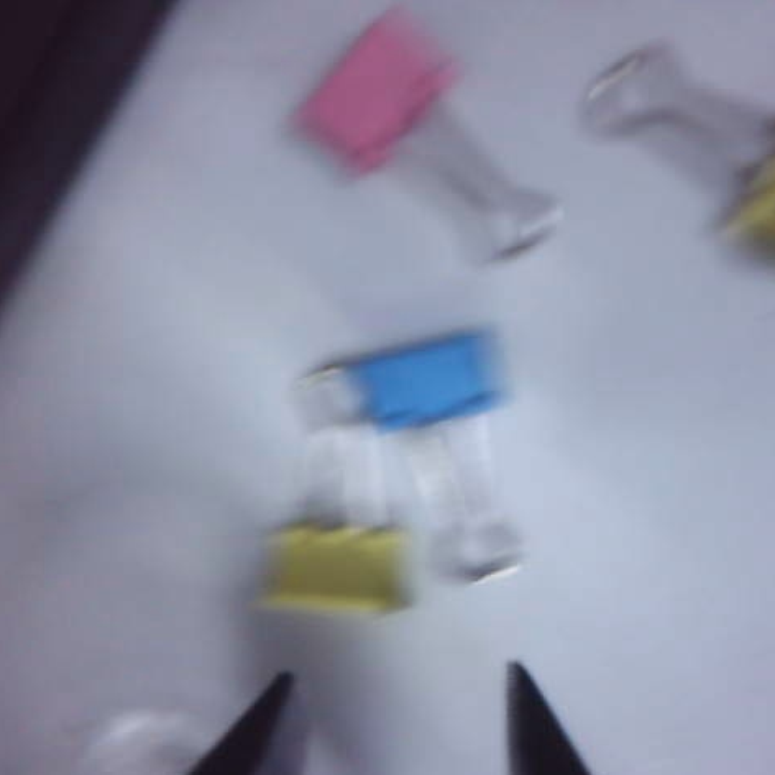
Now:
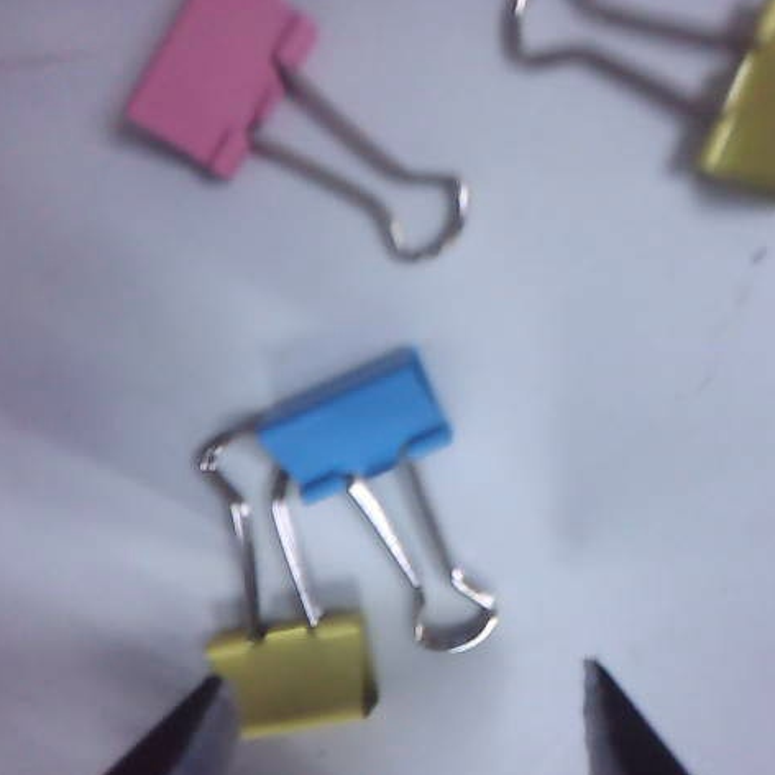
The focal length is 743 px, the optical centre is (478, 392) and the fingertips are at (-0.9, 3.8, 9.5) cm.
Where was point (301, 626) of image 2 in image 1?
[350, 532]
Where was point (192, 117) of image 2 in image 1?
[354, 116]
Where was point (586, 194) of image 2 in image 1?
[642, 234]
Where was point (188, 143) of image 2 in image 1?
[345, 135]
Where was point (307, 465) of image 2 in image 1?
[383, 404]
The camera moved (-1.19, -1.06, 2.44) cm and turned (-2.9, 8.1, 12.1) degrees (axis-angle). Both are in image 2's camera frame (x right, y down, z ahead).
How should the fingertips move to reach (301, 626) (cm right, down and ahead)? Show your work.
In image 1: (350, 532)
Lens distortion: small
Corrected for the turn = (350, 532) rotated by (2.9, -8.1, -12.1) degrees = (270, 533)
Disparity in y = 533 - 626 = -93 px
Pixels from centre = 533 - 392 = 141 px
Depth = (focal length * move down - pixels from centre * move ahead) / disparity = (743 * (-1.06) - 141 * 2.44) / (-93) = (-787.58 - 344.04) / (-93) = -1131.62 / (-93) = 12.2 cm
Right of the camera = (x - centre x) * depth / focal length = (301 - 478) * 12.2 / 743 = -2.9 cm
Down from the camera = (y - centre y) * depth / focal length = (626 - 392) * 12.2 / 743 = 3.8 cm
Offset = (right, down, depth) - fingertips = (-2.9, 3.8, 12.2) - (-0.9, 3.8, 9.5) = (-2.0, 0.0, 2.7) cm
Would closing now pinch that exact spot? no
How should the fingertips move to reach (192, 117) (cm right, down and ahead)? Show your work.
In image 1: (354, 116)
Lens distortion: small, but the point shifts too little to triangulate reliably
Depth ≈ 10.5 cm
Right of the camera = (x - centre x) * depth / focal length = (192 - 478) * 10.5 / 743 = -4.0 cm
Down from the camera = (y - centre y) * depth / focal length = (117 - 392) * 10.5 / 743 = -3.9 cm
Offset = (right, down, depth) - fingertips = (-4.0, -3.9, 10.5) - (-0.9, 3.8, 9.5) = (-3.1, -7.7, 1.0) cm
Would closing now pinch that exact spot? no
